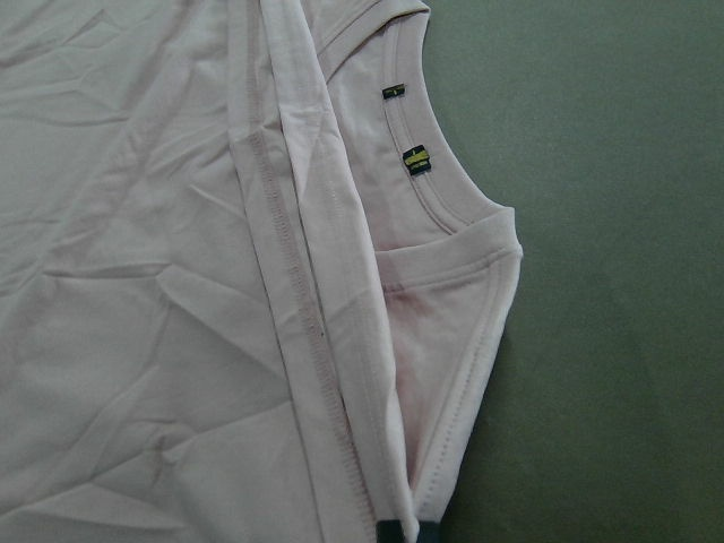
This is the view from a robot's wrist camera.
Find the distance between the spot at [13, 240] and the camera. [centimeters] About 29.6 centimetres.
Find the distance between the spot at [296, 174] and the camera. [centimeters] About 26.1 centimetres.
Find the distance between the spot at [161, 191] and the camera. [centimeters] About 29.1 centimetres.
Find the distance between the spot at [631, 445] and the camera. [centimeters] About 20.5 centimetres.
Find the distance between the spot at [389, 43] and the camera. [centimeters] About 30.4 centimetres.
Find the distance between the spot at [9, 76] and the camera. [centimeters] About 34.9 centimetres.
